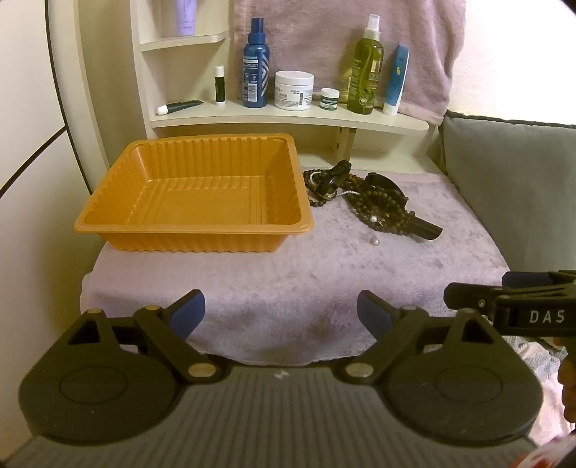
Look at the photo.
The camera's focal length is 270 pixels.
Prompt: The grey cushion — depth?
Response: Approx. 31.8 cm

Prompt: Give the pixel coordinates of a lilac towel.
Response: x=288, y=280

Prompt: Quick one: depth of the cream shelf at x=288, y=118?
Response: Approx. 39.1 cm

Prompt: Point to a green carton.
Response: No green carton in view

